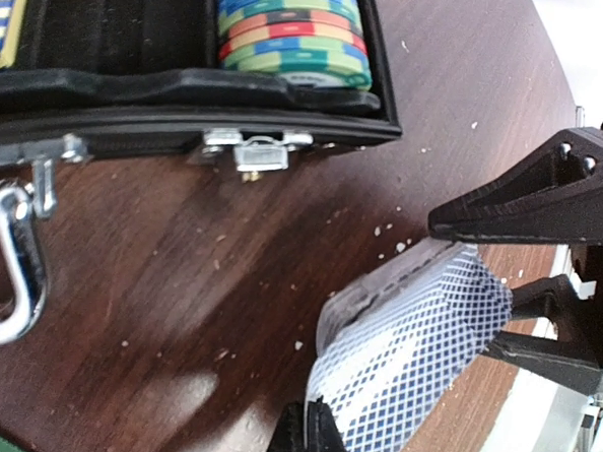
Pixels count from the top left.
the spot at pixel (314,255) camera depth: 4.6 in.
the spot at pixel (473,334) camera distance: 4.8 in.
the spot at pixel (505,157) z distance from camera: 8.2 in.
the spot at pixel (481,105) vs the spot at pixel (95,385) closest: The spot at pixel (95,385).
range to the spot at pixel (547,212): 3.3 in.
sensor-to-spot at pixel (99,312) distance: 3.1 in.
